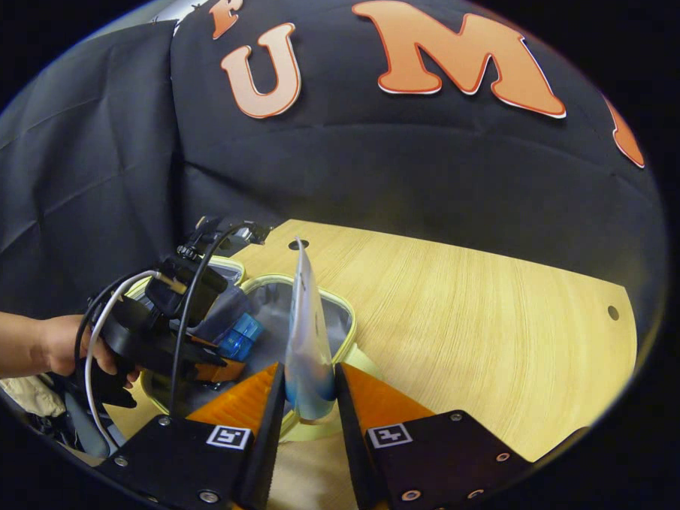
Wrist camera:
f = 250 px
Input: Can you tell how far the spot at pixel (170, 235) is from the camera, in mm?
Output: approx. 768 millimeters
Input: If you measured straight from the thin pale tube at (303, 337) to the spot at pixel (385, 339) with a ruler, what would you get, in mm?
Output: approx. 273 millimeters
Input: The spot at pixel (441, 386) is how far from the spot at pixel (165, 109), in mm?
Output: approx. 1164 millimeters
